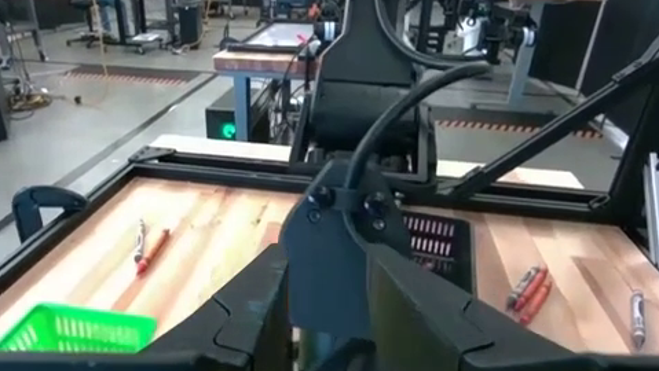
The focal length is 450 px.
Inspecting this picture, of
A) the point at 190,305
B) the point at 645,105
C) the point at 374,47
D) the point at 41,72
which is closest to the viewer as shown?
the point at 374,47

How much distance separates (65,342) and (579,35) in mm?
4395

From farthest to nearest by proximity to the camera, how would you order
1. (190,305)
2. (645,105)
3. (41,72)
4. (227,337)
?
1. (41,72)
2. (645,105)
3. (190,305)
4. (227,337)

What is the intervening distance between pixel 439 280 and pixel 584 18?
4.444m

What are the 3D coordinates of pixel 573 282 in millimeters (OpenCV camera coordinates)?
(278, 111, 532)

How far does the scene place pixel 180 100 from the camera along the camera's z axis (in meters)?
3.995

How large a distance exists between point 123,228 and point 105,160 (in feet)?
8.384

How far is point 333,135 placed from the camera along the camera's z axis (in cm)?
26.9

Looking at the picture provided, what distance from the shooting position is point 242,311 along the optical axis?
0.226 ft

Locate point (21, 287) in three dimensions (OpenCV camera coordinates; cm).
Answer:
(-33.3, 11.1, 45.2)

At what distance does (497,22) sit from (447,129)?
183.9 centimetres

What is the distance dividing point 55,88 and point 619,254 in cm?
478.4

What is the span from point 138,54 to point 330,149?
231.32 inches

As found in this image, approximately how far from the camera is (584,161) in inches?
120.15

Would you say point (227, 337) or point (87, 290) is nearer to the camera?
point (227, 337)

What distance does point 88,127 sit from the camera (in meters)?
3.307

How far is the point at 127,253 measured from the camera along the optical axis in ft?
1.710

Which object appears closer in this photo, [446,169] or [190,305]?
[190,305]

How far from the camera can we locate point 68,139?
3.095 meters

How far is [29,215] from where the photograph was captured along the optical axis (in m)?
0.563

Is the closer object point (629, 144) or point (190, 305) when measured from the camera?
point (190, 305)

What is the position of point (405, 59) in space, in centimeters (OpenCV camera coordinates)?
(4.7, -8.0, 28.7)

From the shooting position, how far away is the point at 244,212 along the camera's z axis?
2.059ft
